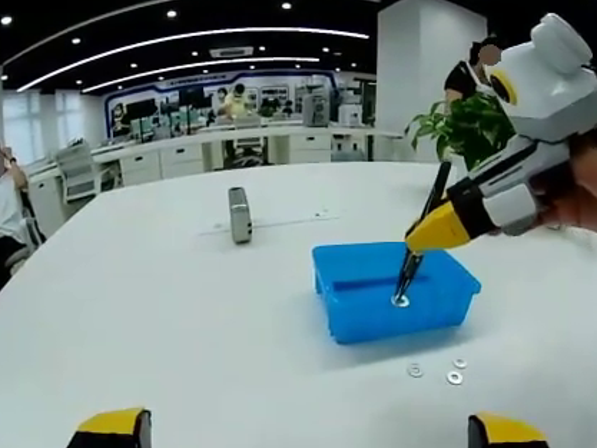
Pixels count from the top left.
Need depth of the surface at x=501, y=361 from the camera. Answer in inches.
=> 9.1
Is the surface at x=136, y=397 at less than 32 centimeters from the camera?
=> yep
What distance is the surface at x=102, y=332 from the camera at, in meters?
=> 0.286
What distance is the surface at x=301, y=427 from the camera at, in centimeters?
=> 19.1
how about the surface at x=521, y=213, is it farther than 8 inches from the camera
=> nope
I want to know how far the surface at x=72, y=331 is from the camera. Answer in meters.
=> 0.282
